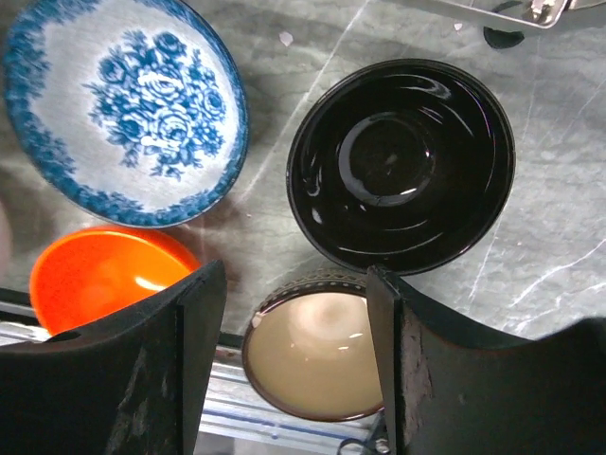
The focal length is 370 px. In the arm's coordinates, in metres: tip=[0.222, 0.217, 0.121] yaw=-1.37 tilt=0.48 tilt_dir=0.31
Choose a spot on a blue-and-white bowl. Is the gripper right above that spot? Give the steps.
Blue-and-white bowl: pixel (127, 101)
Where the gripper would land: (310, 215)
Error right in the image ≈ -0.111 m
Error up in the image ≈ 0.054 m
Image right, in the arm's axes = (cos(yaw), sin(yaw)) = (cos(-1.37), sin(-1.37)) = (0.199, -0.980)
Image up, in the arm's axes = (-sin(yaw), cos(yaw)) = (0.980, 0.199)
Move = error right · image right + error up · image up = -0.111 · (0.199, -0.980) + 0.054 · (0.980, 0.199) = (0.031, 0.120) m
New position = tip + move = (0.222, 0.217) + (0.031, 0.120) = (0.253, 0.337) m
Length of the move = √(0.031² + 0.120²) = 0.124 m
Lined up (within 0.02 m)? 0.124 ≥ 0.02, so no
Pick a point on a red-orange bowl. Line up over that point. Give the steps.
Red-orange bowl: pixel (98, 270)
Where the gripper would land: (310, 215)
Error right in the image ≈ -0.138 m
Error up in the image ≈ -0.048 m
Image right, in the arm's axes = (cos(yaw), sin(yaw)) = (cos(-1.37), sin(-1.37)) = (0.199, -0.980)
Image up, in the arm's axes = (-sin(yaw), cos(yaw)) = (0.980, 0.199)
Move = error right · image right + error up · image up = -0.138 · (0.199, -0.980) + (-0.048) · (0.980, 0.199) = (-0.075, 0.126) m
New position = tip + move = (0.222, 0.217) + (-0.075, 0.126) = (0.147, 0.343) m
Length of the move = √((-0.075)² + 0.126²) = 0.147 m
Already lined up (within 0.02 m)? 0.147 ≥ 0.02, so no
